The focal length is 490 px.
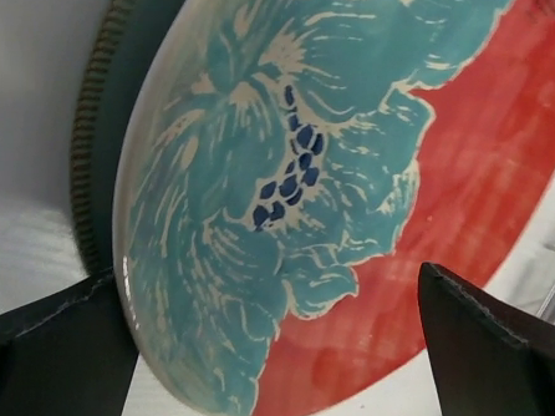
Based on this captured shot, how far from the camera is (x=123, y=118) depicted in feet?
0.441

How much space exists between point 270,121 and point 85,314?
7.3 cm

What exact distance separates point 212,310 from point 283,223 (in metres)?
0.037

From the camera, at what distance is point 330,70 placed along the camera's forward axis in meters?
0.151

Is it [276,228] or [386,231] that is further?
[386,231]

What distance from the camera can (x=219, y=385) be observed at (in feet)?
0.536

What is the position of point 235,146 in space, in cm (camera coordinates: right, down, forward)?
(-1.2, -1.7, 14.0)

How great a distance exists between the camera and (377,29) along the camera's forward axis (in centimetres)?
15.2

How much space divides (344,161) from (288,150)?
26mm

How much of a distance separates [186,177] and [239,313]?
0.199ft

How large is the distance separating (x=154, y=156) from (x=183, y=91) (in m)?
0.017

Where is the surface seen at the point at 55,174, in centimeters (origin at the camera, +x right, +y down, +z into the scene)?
(-6.2, -0.9, 14.0)

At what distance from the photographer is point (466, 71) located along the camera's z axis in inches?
7.26

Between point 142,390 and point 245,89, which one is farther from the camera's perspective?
point 142,390

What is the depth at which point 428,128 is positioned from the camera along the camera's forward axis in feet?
0.620

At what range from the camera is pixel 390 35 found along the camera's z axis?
6.14 inches

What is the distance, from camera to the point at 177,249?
0.457 ft

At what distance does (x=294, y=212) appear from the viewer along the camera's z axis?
0.170 meters

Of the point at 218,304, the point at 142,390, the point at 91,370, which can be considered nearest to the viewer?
the point at 91,370

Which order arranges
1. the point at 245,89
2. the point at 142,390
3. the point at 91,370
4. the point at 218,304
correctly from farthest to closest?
the point at 142,390, the point at 218,304, the point at 245,89, the point at 91,370

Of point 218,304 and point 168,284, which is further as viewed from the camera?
point 218,304

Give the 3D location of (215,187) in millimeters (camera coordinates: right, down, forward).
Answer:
(-18, -6, 142)

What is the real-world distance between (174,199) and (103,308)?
3.2 cm
